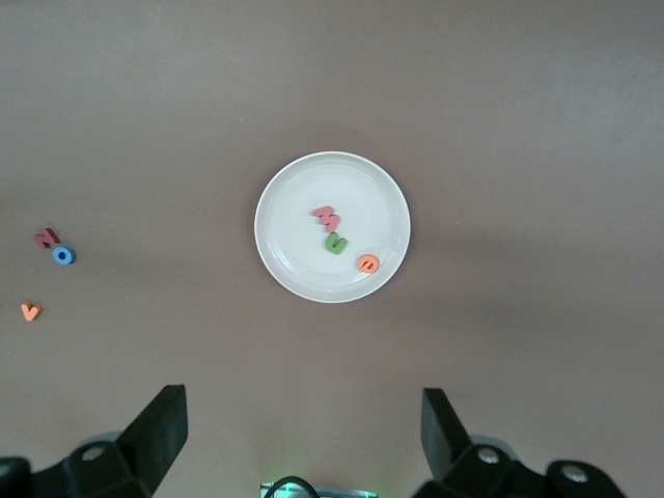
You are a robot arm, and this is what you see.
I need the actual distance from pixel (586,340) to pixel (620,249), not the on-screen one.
Around 14.0 centimetres, point to point.

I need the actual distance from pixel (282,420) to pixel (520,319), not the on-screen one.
Around 38.9 centimetres, point to point.

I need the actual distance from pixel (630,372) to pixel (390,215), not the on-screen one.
Around 44.0 centimetres, point to point.

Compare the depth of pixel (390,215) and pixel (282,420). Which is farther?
Pixel (282,420) is further.

